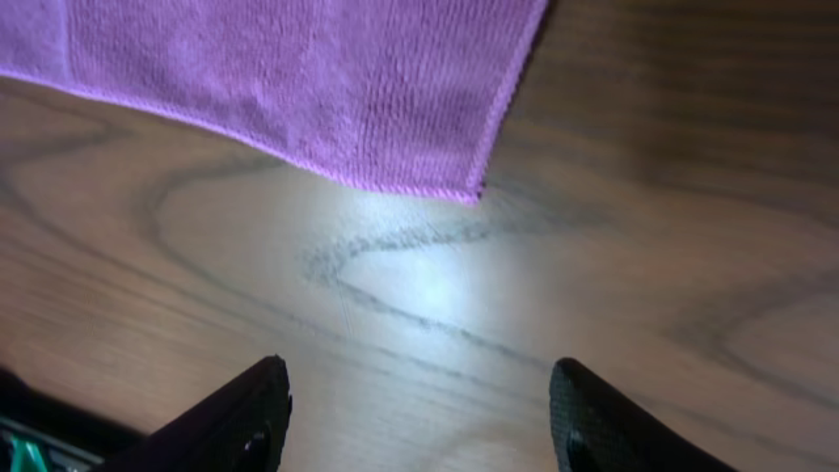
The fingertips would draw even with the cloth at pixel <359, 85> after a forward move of 8 centimetres.
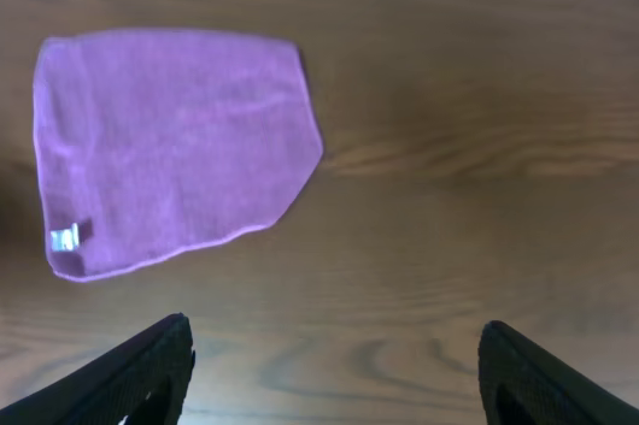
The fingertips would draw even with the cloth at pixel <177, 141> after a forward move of 36 centimetres.
